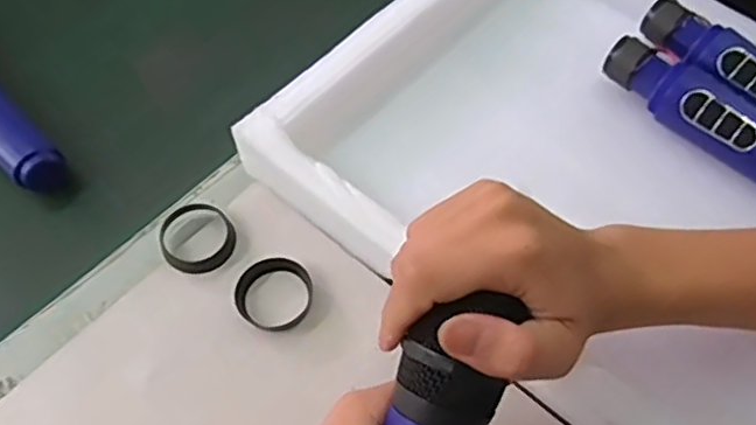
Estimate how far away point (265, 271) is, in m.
0.402
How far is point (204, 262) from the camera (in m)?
0.417
